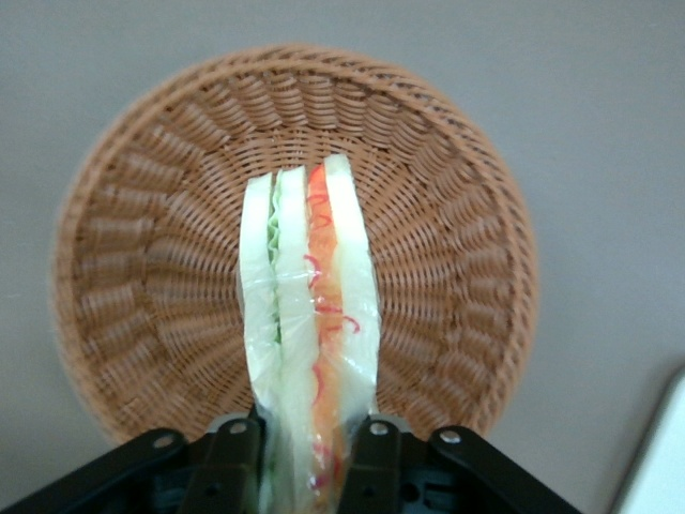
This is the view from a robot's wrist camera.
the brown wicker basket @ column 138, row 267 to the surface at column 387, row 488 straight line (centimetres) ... 25.3
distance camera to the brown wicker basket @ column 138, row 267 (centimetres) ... 28.5
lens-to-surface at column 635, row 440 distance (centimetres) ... 32.6
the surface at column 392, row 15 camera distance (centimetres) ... 28.4
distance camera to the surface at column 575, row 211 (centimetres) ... 30.3
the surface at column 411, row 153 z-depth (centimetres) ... 27.1
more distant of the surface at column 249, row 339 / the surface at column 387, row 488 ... surface at column 249, row 339
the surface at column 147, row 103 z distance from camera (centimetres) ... 23.3
